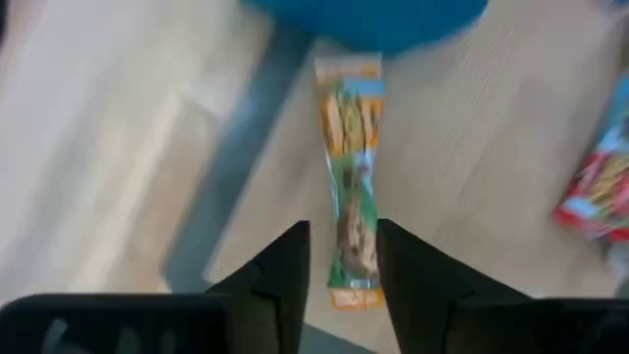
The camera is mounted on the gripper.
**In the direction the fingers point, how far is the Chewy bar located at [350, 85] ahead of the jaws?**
0.070 meters.

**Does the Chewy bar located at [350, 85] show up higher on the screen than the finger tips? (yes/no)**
Yes.

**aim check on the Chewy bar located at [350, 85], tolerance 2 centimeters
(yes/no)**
No.

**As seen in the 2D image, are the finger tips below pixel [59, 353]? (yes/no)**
No.

